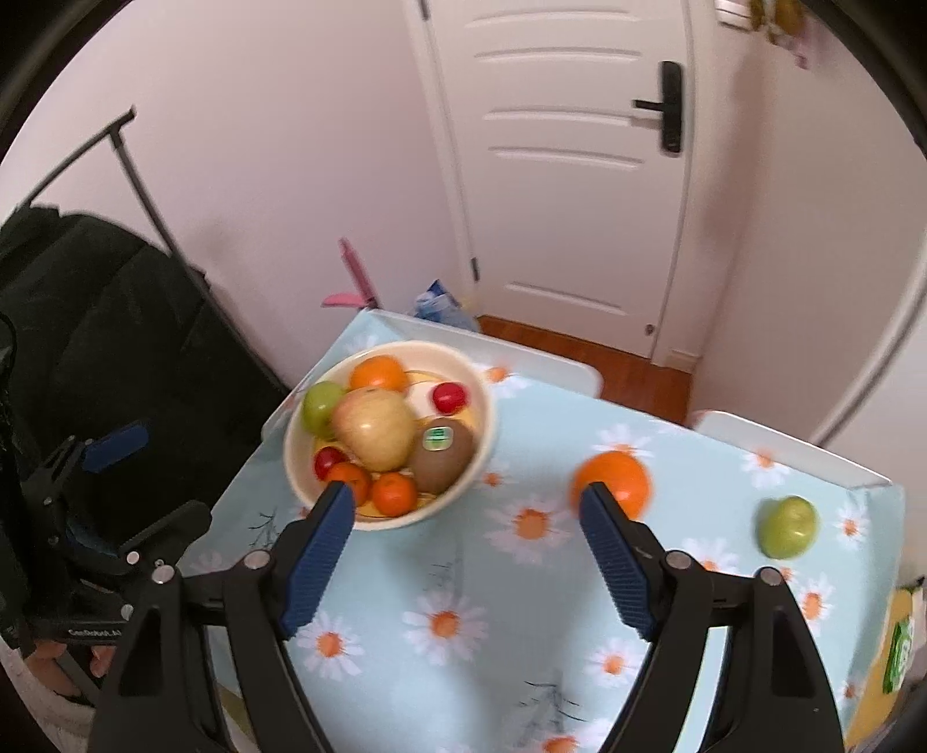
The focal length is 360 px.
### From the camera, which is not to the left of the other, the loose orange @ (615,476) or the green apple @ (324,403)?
The loose orange.

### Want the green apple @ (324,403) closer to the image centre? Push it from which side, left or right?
Left.

